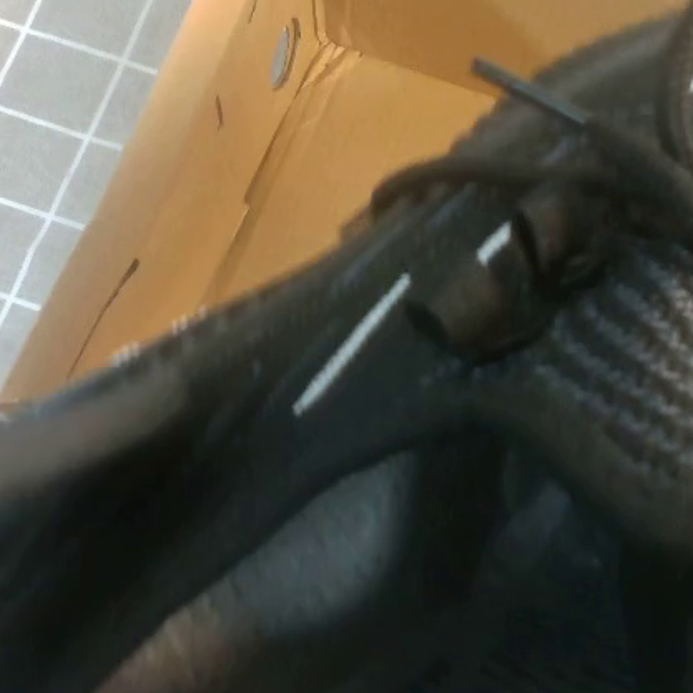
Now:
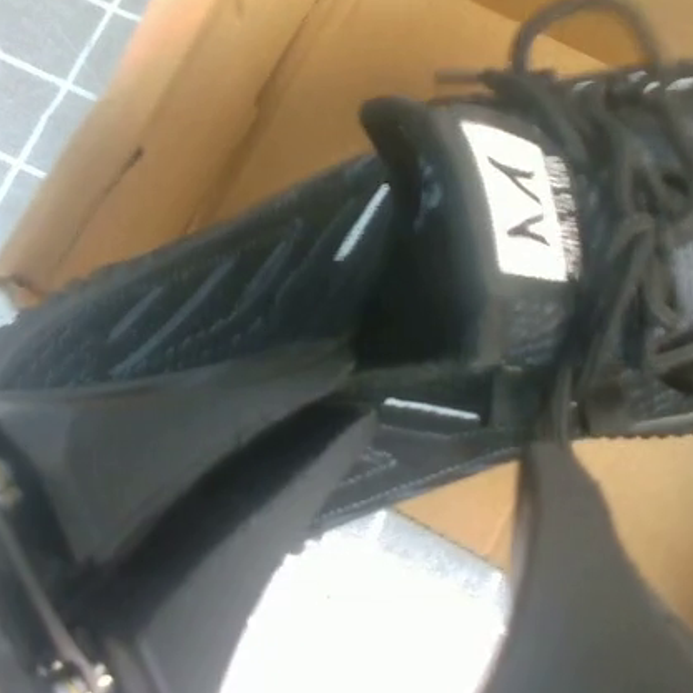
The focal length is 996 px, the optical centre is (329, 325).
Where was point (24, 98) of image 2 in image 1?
[10, 234]
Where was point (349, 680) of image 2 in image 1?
out of view
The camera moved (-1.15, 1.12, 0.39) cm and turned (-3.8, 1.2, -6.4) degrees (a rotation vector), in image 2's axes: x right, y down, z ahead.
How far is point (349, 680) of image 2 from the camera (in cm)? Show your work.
Match in image 1: out of view, so can't triangulate
Depth by eye ≈ 36.8 cm
